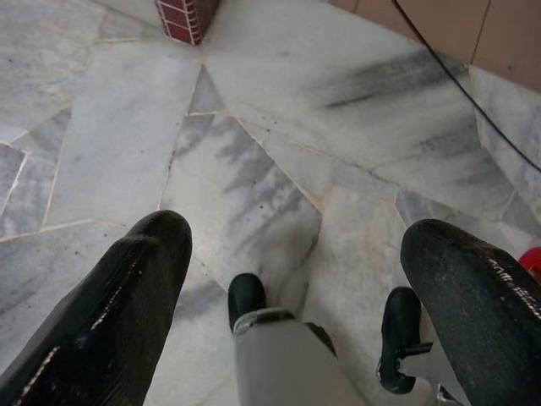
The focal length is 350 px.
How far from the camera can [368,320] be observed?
26.31 inches

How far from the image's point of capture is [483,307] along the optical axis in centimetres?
6.8

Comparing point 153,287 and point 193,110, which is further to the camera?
point 193,110

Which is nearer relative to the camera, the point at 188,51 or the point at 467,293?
the point at 467,293

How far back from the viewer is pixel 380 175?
70.8cm

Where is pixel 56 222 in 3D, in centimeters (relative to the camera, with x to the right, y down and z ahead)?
(-40.1, 3.5, 63.0)

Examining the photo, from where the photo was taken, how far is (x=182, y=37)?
2.214 ft

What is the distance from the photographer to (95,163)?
0.648 meters

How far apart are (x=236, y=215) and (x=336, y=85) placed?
34.1cm

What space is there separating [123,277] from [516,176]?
0.883 meters

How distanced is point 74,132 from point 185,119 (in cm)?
20.9

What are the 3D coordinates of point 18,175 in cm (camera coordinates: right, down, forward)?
(-47.3, -5.1, 63.1)

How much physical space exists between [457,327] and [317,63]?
719 mm

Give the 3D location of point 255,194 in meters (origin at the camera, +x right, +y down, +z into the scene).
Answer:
(-0.037, -0.017, 0.674)

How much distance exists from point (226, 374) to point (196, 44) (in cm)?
63.8

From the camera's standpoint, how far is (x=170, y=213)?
97 mm

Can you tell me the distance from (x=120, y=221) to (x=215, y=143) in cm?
23.0

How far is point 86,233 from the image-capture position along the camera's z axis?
0.632 meters

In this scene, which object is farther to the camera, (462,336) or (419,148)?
(419,148)

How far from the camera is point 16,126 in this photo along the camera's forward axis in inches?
25.30

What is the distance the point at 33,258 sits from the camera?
62.0 cm
